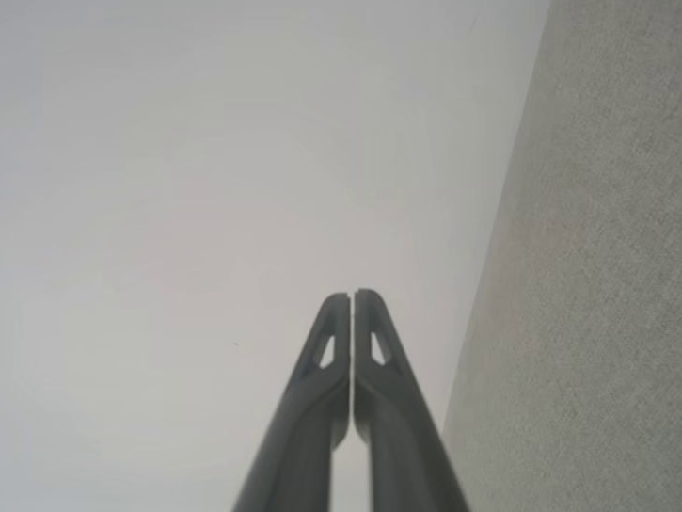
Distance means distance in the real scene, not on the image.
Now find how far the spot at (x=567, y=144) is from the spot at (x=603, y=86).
approx 4.7 cm
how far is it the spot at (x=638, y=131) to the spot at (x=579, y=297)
About 9.8 cm apart.
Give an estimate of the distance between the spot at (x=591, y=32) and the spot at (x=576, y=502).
Straight line: 26.9 cm.
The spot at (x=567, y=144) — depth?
28.1 cm or so.
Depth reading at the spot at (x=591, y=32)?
25.3 cm or so.
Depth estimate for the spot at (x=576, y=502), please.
The spot at (x=576, y=502) sits about 27.2 cm away.
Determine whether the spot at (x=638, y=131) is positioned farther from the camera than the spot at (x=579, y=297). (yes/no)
No
